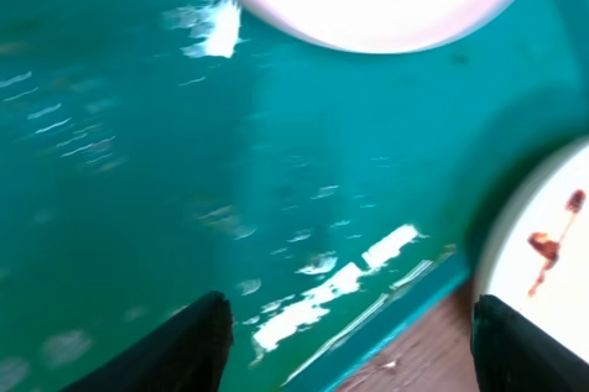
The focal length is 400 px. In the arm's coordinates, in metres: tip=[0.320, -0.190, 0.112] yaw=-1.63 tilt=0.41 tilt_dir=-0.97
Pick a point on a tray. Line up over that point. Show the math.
Tray: pixel (288, 174)
Spot straight below the gripper: (273, 191)
Offset right in the image ≈ 0.008 m
Offset up in the image ≈ 0.007 m
Image right, in the arm's axes = (cos(yaw), sin(yaw)) = (cos(-1.63), sin(-1.63)) = (-0.059, -0.998)
Image up, in the arm's axes = (-sin(yaw), cos(yaw)) = (0.998, -0.059)
Move = offset right × image right + offset up × image up = 0.008 × (-0.059, -0.998) + 0.007 × (0.998, -0.059) = (0.007, -0.008) m
Target = tip + move = (0.320, -0.190) + (0.007, -0.008) = (0.327, -0.198) m
Distance to move = √(0.007² + (-0.008)²) = 0.011 m
Lined up before moving (within 0.02 m)? 0.011 < 0.02, so yes
